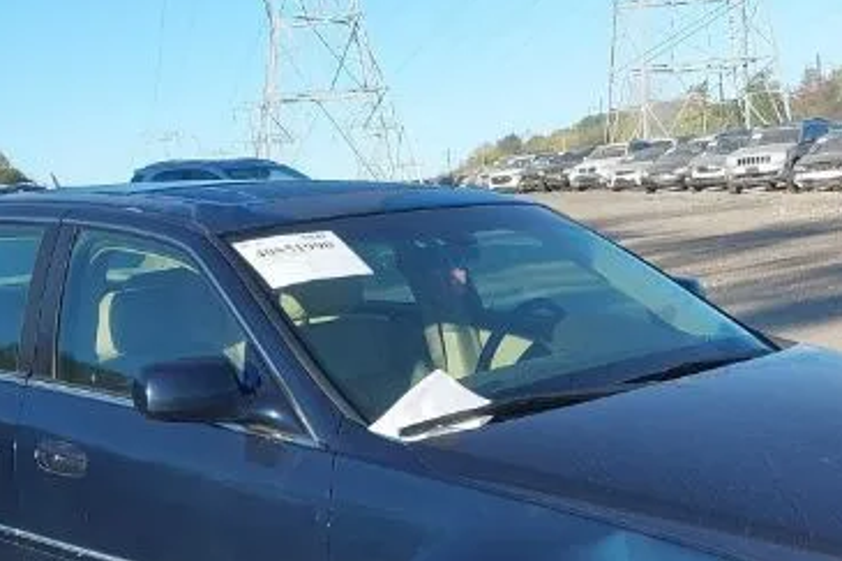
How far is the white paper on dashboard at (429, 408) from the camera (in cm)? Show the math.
Edge pixels: (370, 424), (490, 404)
Real span ≈ 29.5 cm
Apparent span = √((490 - 370)² + (424 - 404)²) = 122 px
Focal length ≈ 1640 px
Depth = focal length · real span / apparent span = 1640 · 29.5 / 122 = 396.6 cm
